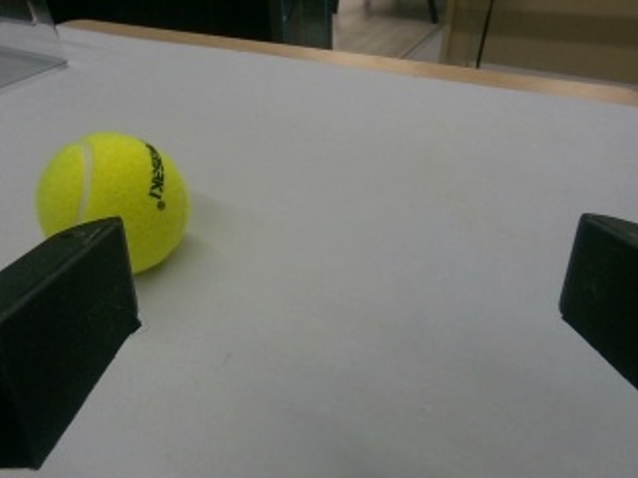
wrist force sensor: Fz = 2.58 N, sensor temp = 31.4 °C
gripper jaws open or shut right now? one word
Open

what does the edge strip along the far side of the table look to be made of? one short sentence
The edge strip looks like it's made of wood.

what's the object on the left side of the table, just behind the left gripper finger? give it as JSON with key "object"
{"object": "tennis ball"}

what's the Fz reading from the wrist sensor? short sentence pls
The wrist force sensor reads an Fz of 2.58 N.

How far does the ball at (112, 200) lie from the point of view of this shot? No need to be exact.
Roughly 18cm from the viewpoint.

